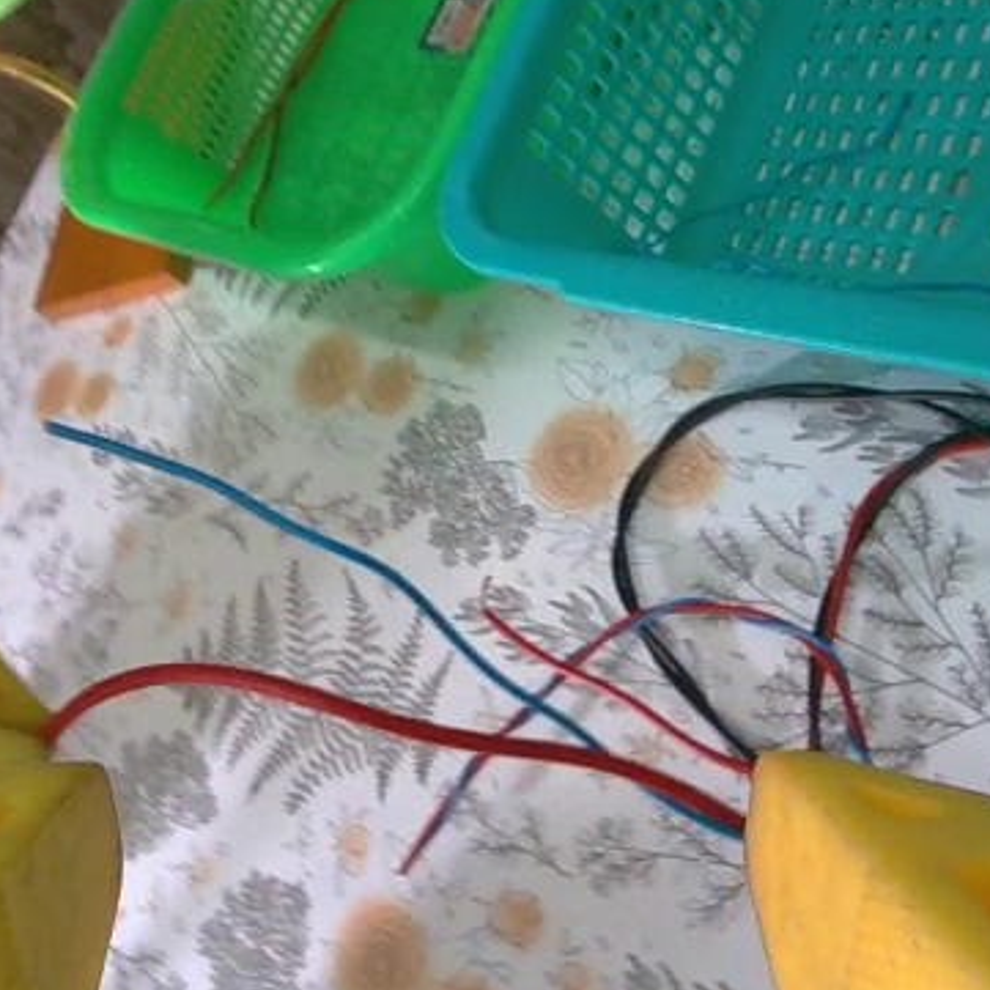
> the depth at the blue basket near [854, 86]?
39.7 cm
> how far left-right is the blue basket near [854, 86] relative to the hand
right by 16.3 cm
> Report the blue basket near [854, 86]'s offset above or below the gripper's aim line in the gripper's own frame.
up by 1.0 cm
